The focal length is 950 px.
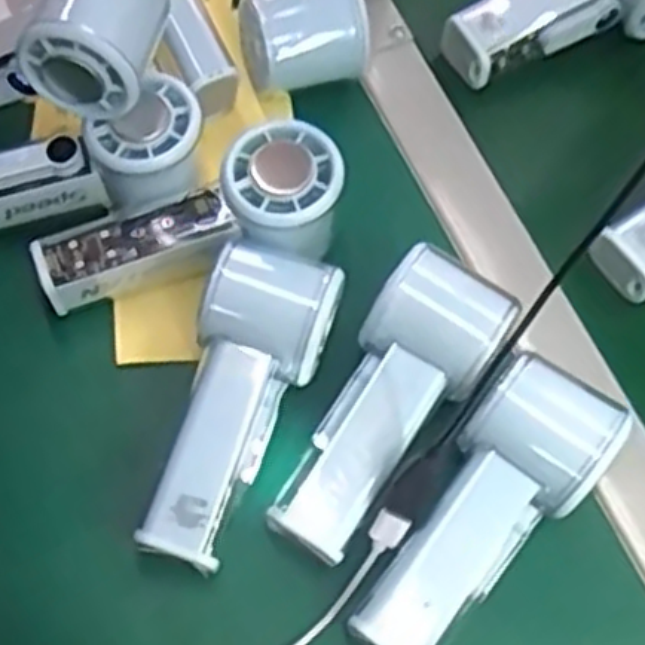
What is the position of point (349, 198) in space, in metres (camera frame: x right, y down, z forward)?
(0.015, -0.074, 0.587)

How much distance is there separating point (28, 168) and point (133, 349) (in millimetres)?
102

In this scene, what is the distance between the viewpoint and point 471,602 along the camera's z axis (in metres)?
0.415

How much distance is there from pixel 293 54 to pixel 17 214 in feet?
0.560

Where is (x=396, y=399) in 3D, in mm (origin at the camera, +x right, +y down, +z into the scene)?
(33, 36, 439)

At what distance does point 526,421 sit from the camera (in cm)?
42.3

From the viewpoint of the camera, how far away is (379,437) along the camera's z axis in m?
0.433

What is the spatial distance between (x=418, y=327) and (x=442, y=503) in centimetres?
8.1

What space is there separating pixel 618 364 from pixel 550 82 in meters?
0.242

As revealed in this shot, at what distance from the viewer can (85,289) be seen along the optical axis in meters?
0.458

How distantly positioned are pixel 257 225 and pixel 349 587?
173 mm

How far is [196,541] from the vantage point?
40.4cm

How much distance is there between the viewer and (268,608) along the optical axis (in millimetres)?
425

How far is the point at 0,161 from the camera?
0.462 m

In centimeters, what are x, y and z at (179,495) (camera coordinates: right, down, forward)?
(-6.4, 7.7, 41.1)

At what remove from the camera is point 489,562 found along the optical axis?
16.36 inches

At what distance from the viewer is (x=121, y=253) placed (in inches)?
17.98
